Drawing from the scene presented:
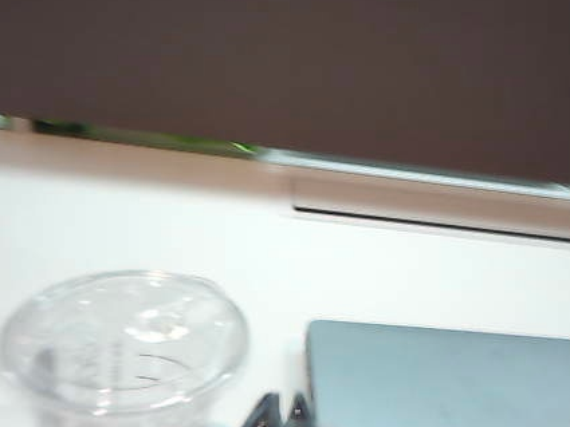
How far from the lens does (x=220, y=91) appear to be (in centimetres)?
70.2

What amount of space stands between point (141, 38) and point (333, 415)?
485 millimetres

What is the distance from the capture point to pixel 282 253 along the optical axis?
1.790 ft

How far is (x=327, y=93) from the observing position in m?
0.698

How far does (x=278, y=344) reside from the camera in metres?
0.430

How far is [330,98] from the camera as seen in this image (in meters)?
0.702

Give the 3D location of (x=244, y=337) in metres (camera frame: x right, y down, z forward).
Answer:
(-0.017, 0.052, 0.263)

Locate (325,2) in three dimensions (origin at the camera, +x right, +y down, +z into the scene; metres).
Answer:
(0.043, -0.231, 0.649)

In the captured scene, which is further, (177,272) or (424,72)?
(424,72)

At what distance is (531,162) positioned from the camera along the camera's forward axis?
2.403 feet

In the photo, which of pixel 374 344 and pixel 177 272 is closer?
pixel 374 344

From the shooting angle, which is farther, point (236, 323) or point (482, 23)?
point (482, 23)

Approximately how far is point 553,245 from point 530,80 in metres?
0.196

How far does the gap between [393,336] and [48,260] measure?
10.54 inches

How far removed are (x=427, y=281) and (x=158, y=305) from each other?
31.7 cm

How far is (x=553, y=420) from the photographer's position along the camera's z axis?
36.1 cm

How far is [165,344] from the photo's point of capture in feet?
0.848

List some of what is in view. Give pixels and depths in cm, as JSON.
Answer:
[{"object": "coffee cup", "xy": [118, 388], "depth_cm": 23.2}]
